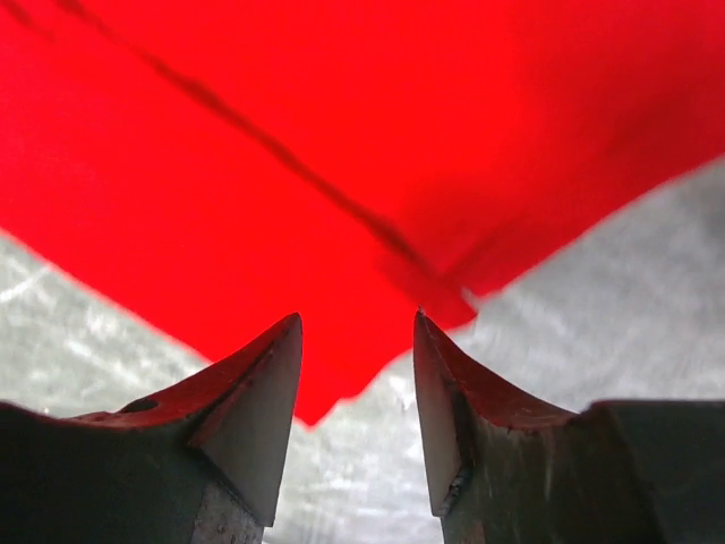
Check whether the red cloth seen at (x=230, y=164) sits less than 0.046m away from the jaw tips.
Answer:
nope
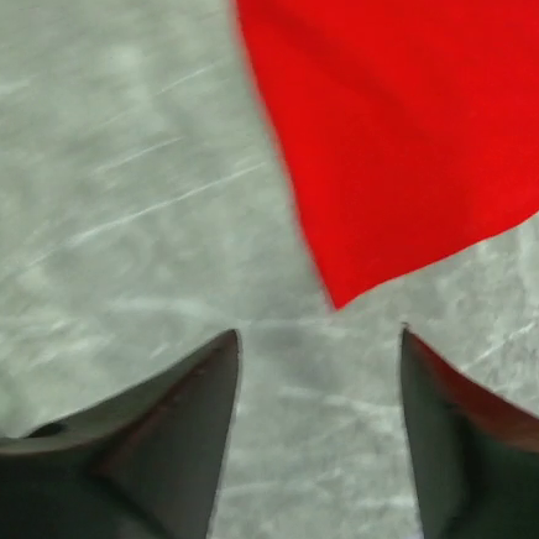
Check whether the red cloth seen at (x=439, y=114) sits less than 0.28m away from the jaw tips.
Answer:
yep
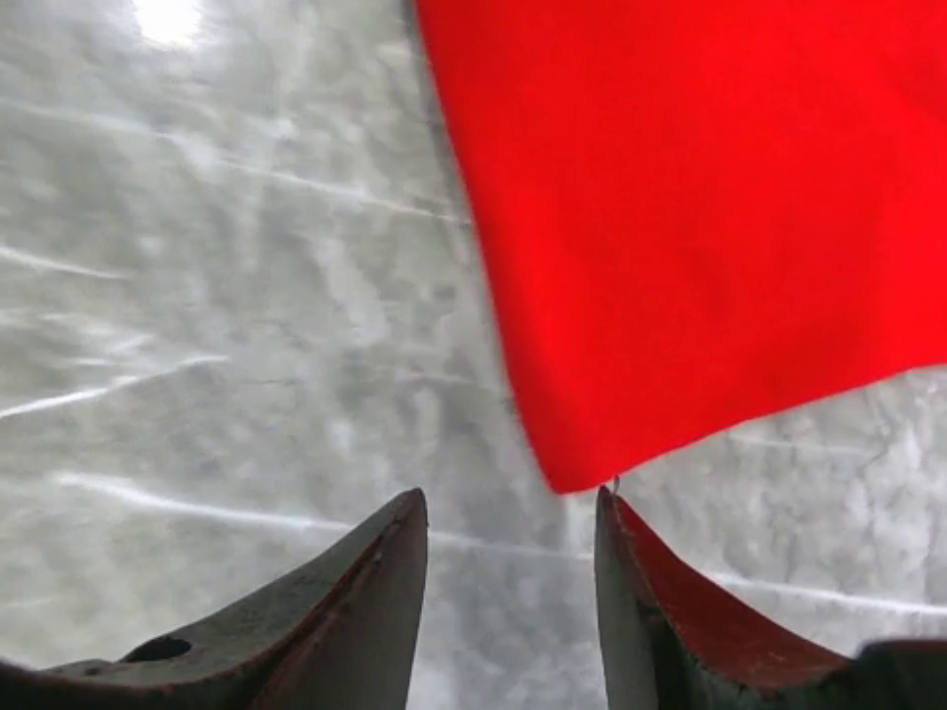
Check whether the red cloth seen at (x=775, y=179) sits less than 0.052m away from the jaw tips.
Answer:
nope
